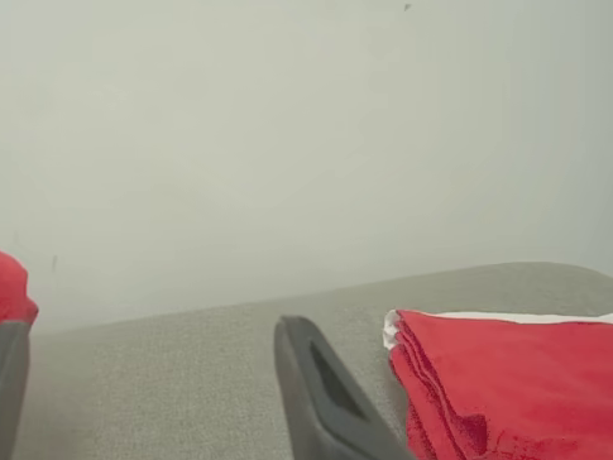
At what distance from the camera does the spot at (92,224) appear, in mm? Looks like 630 mm.
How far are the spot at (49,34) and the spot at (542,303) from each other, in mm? Around 488 mm.
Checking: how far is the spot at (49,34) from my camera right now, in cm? 57 cm from the camera.
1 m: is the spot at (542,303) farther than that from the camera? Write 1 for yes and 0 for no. 0
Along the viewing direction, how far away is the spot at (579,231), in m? Approximately 0.75 m.
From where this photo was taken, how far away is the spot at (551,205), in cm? That's 73 cm.
